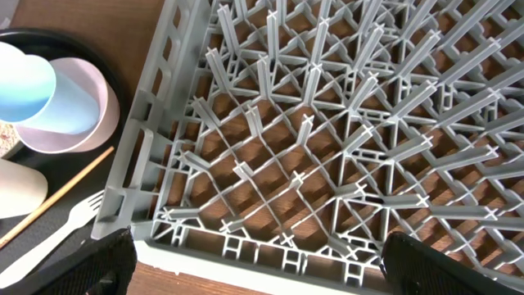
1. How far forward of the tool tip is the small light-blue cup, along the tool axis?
~251 millimeters
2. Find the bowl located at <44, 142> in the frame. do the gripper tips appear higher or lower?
lower
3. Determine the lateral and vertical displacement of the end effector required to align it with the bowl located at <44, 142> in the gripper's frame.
269 millimeters to the left and 59 millimeters down
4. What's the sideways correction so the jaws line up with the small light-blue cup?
279 millimeters to the left
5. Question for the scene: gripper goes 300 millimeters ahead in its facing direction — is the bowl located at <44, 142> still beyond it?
no
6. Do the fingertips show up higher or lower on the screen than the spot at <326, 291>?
higher
